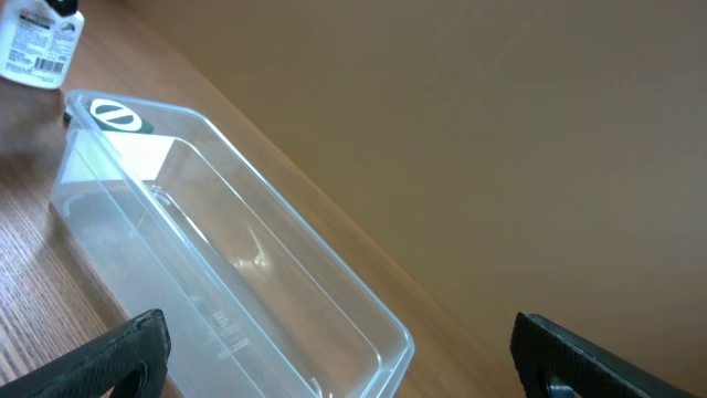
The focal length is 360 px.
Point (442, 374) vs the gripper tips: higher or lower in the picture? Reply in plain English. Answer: Point (442, 374) is lower in the picture.
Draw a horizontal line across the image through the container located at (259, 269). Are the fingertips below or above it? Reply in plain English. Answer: The fingertips appear below the container located at (259, 269) in the image.
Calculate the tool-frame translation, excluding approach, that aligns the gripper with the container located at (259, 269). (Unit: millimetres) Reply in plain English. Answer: The sideways and vertical offset from the gripper's axis to the container located at (259, 269) is 101 mm left and 161 mm down.
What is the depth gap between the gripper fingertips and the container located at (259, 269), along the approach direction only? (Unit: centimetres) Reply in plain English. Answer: Only counting the approach direction, the container located at (259, 269) is forward of the fingertip plane by 25.0 cm.
